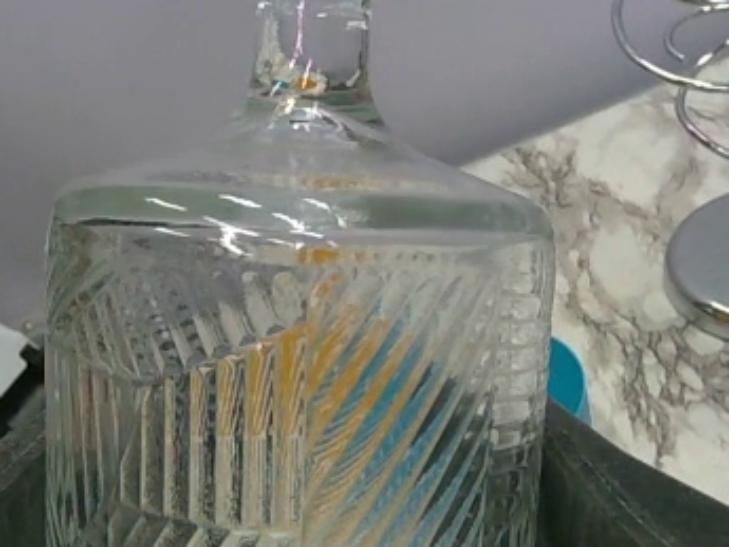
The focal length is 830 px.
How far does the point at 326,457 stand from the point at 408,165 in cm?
3.4

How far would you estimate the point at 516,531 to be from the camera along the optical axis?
3.97 inches

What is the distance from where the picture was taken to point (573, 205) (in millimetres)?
690

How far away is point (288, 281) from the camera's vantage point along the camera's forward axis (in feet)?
0.267

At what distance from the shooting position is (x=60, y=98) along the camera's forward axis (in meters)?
0.701

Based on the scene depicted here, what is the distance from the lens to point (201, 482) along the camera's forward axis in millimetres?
84

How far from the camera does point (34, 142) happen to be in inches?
28.26

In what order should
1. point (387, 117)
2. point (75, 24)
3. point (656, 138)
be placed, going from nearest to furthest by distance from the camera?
point (75, 24) → point (656, 138) → point (387, 117)

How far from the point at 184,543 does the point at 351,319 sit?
0.029 meters

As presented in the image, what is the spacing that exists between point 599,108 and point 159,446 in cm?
75.7

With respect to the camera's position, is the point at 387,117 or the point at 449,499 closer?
the point at 449,499

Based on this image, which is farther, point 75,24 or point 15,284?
point 15,284

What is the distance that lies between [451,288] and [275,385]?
21 mm

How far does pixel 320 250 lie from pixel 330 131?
2.1 centimetres

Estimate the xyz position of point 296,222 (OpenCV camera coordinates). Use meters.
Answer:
(-0.007, -0.005, 0.082)

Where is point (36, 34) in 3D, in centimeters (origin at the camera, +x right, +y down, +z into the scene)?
(-26.5, -19.3, 66.7)

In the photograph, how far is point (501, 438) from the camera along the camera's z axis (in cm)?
9.5

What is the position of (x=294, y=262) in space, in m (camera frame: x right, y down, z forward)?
(-0.007, -0.001, 0.081)

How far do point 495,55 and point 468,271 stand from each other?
72.5cm

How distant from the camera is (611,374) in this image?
1.803ft

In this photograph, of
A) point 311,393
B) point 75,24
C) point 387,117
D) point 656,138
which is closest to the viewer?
point 311,393

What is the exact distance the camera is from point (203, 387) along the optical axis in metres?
0.083
